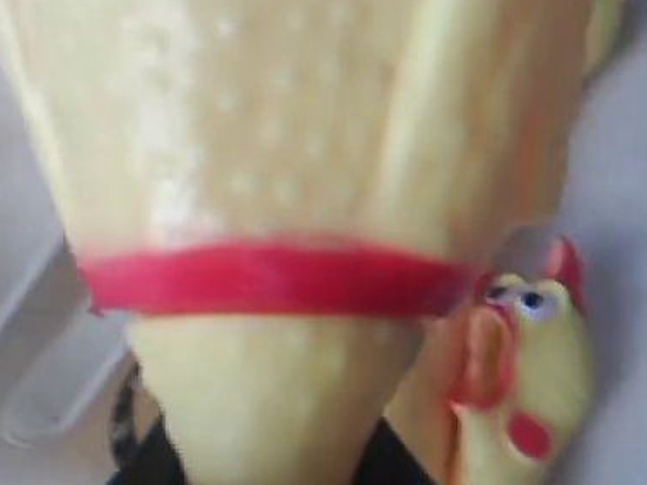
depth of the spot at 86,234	3.4 inches
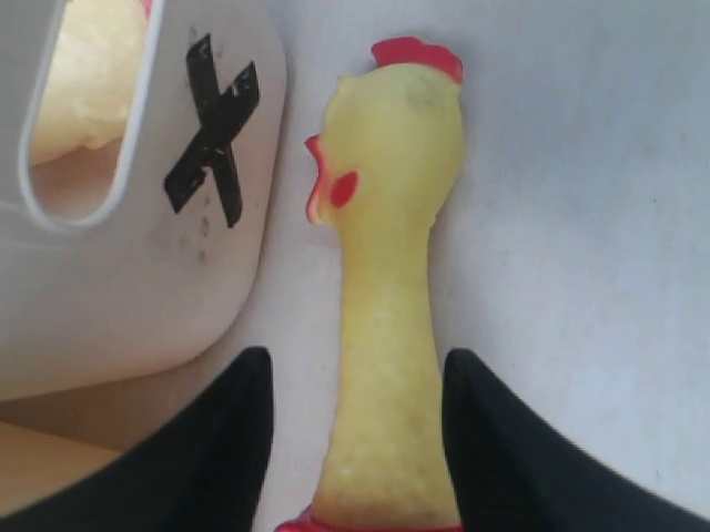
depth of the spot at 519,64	7.8 inches
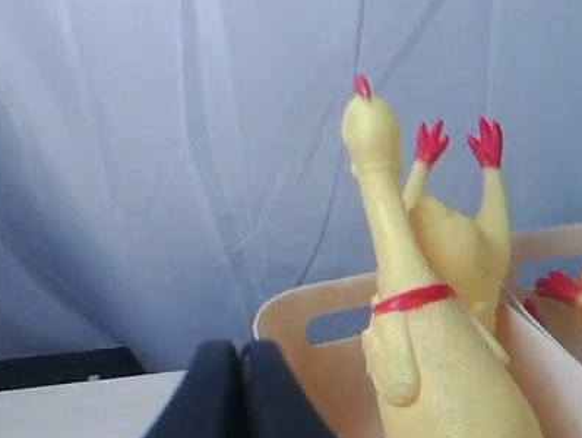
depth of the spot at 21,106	28.4 inches
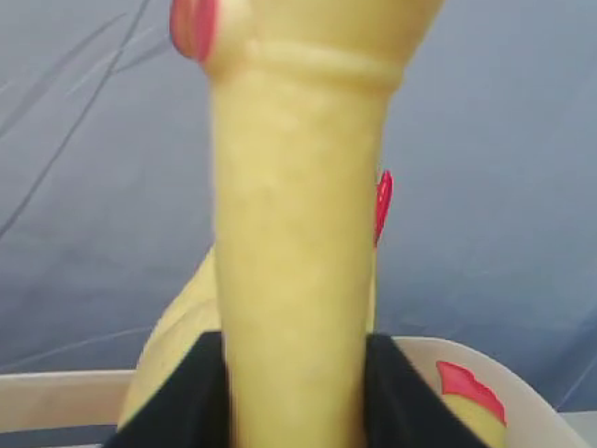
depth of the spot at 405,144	21.2 inches
